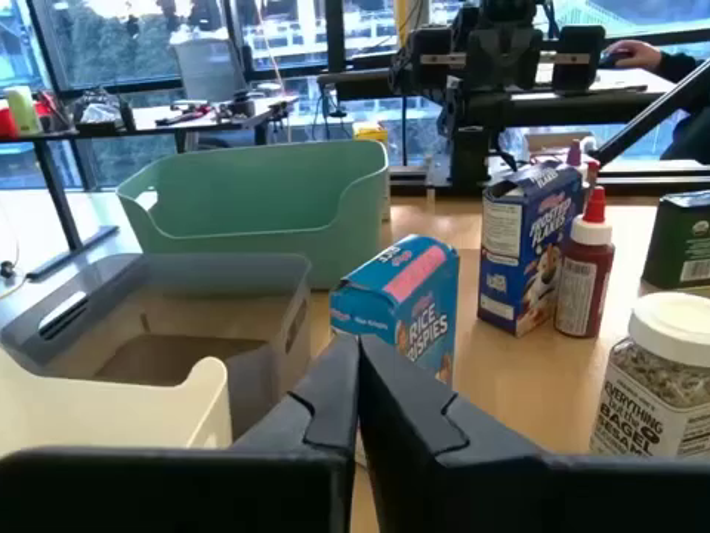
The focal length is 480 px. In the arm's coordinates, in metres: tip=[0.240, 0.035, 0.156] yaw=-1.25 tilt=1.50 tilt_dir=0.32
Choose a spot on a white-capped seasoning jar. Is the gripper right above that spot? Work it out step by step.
White-capped seasoning jar: pixel (675, 369)
Where the gripper would land: below the image
Error right in the image ≈ 0.148 m
Error up in the image ≈ 0.083 m
Image right, in the arm's axes = (cos(yaw), sin(yaw)) = (cos(-1.25), sin(-1.25)) = (0.315, -0.949)
Image up, in the arm's axes = (-sin(yaw), cos(yaw)) = (0.949, 0.315)
Move = error right · image right + error up · image up = 0.148 · (0.315, -0.949) + 0.083 · (0.949, 0.315) = (0.125, -0.114) m
Goal = tip + move = (0.240, 0.035) + (0.125, -0.114) = (0.365, -0.079) m
Length of the move = √(0.125² + (-0.114)²) = 0.169 m
Lined up (within 0.02 m)? 0.169 ≥ 0.02, so no
